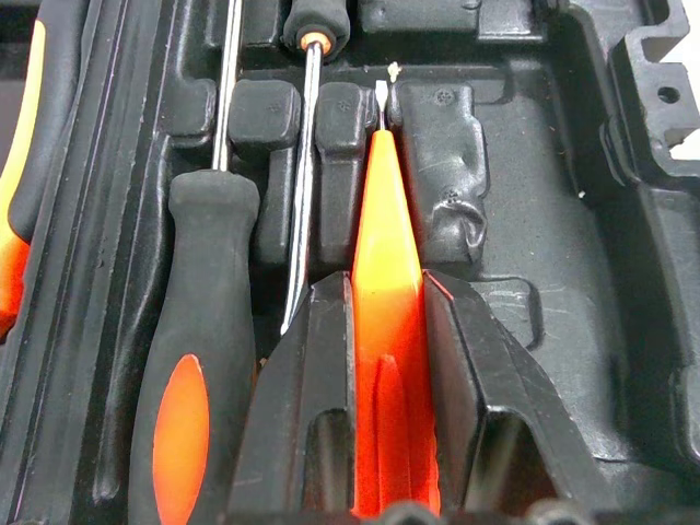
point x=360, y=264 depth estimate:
3.7 inches
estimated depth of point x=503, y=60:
5.2 inches
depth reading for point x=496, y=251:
4.7 inches
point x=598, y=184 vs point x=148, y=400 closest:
point x=148, y=400
